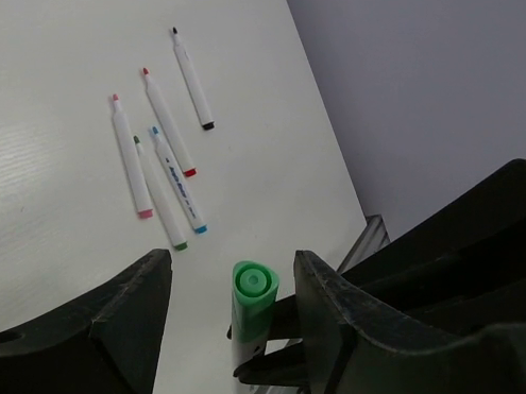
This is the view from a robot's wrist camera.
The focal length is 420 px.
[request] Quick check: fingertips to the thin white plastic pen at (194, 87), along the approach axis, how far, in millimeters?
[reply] about 298 mm
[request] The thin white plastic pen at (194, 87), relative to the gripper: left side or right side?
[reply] left
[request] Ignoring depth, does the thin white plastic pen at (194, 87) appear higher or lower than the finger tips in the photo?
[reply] higher
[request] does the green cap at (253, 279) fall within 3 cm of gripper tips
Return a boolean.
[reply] false
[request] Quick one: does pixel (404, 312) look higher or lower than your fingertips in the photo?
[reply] lower
